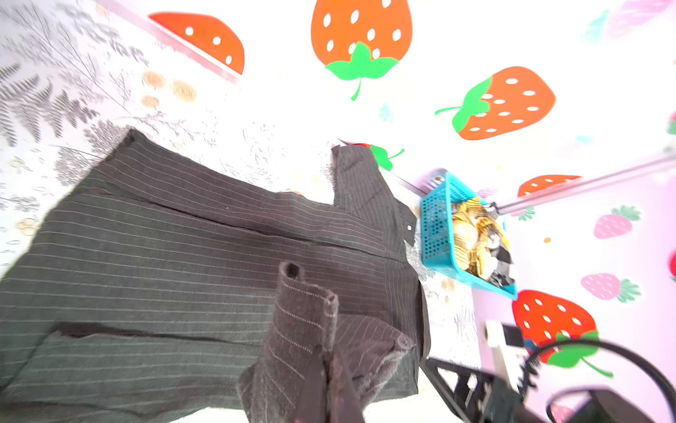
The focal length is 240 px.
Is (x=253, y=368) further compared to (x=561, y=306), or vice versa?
(x=561, y=306)

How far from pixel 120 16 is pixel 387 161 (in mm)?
581

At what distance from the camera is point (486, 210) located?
715 millimetres

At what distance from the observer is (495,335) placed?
0.345 m

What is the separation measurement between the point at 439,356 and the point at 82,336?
0.659m

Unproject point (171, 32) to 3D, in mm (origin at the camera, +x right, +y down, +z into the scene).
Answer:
(-270, -305, 407)

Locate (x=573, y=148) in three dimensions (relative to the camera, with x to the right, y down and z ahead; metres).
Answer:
(0.583, -0.165, 0.562)

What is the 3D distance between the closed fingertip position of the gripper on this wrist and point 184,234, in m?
0.311

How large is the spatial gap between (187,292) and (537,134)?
0.750 m

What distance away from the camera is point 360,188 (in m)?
0.546

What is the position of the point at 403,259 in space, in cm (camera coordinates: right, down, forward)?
(18.9, 8.9, 59.2)

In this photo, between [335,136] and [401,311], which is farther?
[335,136]

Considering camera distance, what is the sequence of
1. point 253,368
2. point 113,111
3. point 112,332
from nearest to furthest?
point 253,368 < point 112,332 < point 113,111

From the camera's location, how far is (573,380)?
0.569m

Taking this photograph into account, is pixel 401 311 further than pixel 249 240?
Yes

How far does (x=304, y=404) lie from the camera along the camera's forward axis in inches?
2.58

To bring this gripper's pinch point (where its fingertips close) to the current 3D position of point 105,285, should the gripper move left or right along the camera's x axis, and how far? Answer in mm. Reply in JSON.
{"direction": "left", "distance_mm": 255}

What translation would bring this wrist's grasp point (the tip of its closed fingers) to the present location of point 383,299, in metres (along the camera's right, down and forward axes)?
(0.122, 0.110, 0.426)

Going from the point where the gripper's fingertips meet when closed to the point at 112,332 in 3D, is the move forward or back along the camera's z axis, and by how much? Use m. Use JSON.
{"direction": "forward", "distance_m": 0.171}

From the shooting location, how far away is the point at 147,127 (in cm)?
33.9

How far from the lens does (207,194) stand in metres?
0.361

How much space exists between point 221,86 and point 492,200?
2.728ft

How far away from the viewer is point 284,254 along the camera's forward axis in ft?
1.350

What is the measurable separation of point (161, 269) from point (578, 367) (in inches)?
35.51

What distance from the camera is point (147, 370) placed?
0.272 m

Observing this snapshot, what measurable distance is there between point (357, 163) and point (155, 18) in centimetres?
43.4

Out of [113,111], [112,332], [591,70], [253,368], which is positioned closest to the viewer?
[253,368]
